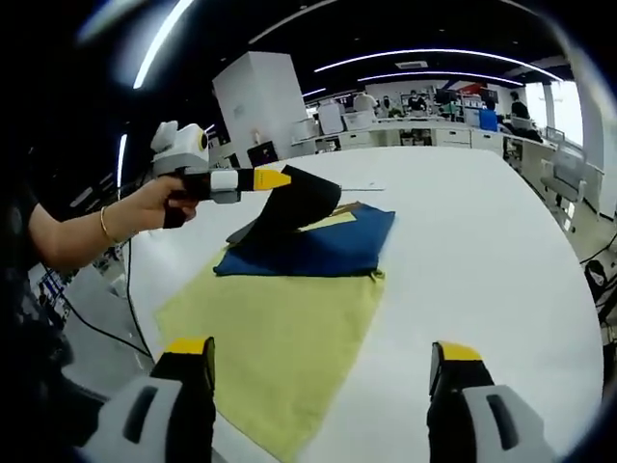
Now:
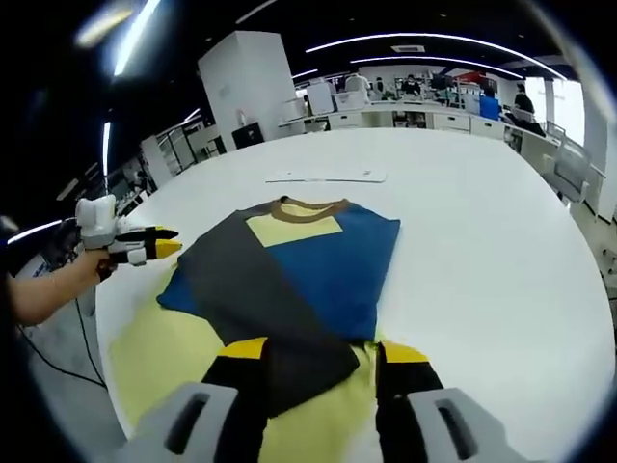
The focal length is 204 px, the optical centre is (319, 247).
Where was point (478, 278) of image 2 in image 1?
[446, 241]
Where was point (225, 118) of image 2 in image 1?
[239, 136]
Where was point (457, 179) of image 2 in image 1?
[441, 185]
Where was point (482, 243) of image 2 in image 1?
[451, 223]
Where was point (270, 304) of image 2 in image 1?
[310, 260]
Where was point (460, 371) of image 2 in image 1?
[433, 287]
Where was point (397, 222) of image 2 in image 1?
[392, 213]
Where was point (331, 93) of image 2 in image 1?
[340, 113]
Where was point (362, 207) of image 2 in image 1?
[370, 206]
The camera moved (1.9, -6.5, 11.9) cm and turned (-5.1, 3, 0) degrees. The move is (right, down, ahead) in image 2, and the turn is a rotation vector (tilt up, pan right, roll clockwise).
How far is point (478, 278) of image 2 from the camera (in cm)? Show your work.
Same point in image 1: (446, 241)
Lens distortion: too large to triangulate
Estimated depth ≈ 15.8 cm
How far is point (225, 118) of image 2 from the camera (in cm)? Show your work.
Same point in image 1: (239, 136)
Lens distortion: too large to triangulate
Estimated depth ≈ 237.9 cm
